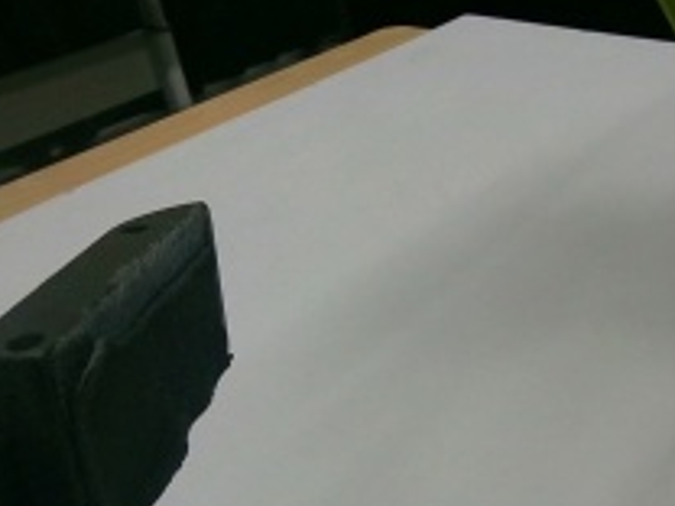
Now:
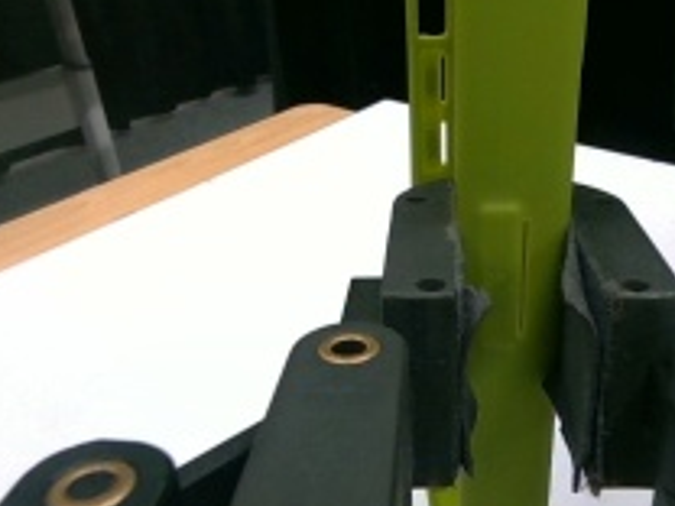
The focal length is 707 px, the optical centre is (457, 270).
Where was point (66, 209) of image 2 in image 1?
[185, 118]
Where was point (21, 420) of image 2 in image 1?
hidden
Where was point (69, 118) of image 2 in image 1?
[151, 80]
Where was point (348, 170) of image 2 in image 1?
[436, 71]
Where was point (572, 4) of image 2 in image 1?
moved
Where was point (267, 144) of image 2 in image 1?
[356, 59]
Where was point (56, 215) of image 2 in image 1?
[178, 124]
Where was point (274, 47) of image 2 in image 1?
out of view
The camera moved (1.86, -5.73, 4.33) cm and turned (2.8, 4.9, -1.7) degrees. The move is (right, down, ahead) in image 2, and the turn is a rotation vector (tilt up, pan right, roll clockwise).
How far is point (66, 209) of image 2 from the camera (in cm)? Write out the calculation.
Same point in image 1: (185, 118)
Lens distortion: small
With the camera's turn undone = (185, 118) rotated by (-2.8, -4.9, 1.7) degrees = (120, 140)
Shift in y = 140 − 209 = -69 px
Pixels from centre = 140 − 270 = -130 px
Depth = (focal length × move down − pixels from centre × move ahead) / shift = (707 × (-5.73) − (-130) × 4.33) / (-69) = (-4051.11 − (-562.9)) / (-69) = -3488.21 / (-69) = 50.6 cm
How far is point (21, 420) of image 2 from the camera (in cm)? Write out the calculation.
Same point in image 1: hidden, so can't triangulate
Depth by eye ≈ 29.8 cm
